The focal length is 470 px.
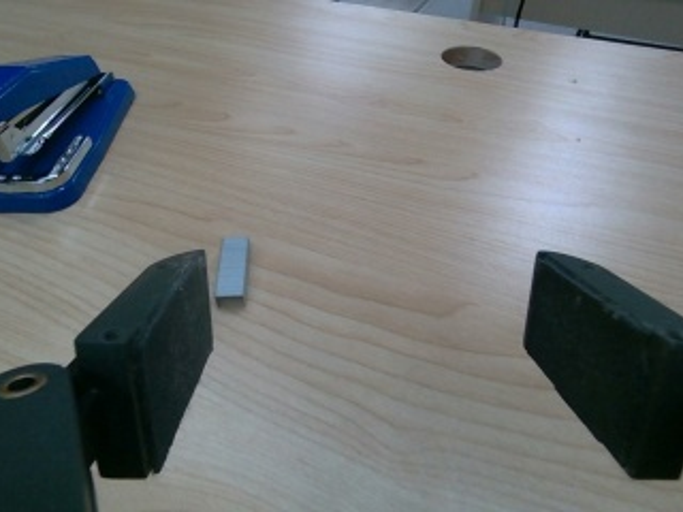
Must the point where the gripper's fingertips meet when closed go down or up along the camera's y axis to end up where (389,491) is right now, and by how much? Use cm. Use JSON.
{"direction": "down", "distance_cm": 6.9}

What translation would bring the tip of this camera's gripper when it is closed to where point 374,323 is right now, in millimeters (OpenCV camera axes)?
(7, 22, 84)

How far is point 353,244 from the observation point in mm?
229

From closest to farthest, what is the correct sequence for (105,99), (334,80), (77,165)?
(77,165) → (105,99) → (334,80)

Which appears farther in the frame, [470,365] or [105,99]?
[105,99]

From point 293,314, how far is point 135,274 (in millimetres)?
79

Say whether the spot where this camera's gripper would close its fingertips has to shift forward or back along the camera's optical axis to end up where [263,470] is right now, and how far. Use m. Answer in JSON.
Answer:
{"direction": "forward", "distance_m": 0.041}

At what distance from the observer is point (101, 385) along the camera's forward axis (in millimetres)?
65

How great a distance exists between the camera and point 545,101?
33.3 cm

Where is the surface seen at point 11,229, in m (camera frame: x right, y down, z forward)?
(-0.170, -0.014, 0.234)

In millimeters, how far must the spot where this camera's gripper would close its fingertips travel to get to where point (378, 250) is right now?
114

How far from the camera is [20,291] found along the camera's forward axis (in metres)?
0.206

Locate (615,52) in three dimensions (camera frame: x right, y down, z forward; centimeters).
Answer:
(23.0, -17.1, 39.2)

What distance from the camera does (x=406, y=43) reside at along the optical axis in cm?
40.2

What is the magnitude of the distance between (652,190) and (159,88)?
1.089 ft

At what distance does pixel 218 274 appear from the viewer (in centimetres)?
20.5

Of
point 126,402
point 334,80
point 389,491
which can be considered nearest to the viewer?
point 126,402

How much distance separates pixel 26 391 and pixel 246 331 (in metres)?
0.133

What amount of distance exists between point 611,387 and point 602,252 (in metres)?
0.176

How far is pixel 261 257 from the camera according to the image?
0.731ft

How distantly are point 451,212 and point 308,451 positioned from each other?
0.144 metres

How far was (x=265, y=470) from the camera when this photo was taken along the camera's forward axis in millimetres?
153

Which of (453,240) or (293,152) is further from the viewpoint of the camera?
(293,152)

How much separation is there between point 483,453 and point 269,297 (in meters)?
0.105

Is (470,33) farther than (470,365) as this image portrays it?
Yes

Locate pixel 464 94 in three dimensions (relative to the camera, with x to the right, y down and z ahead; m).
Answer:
(0.089, -0.117, 0.339)

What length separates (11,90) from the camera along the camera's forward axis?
22.2 centimetres
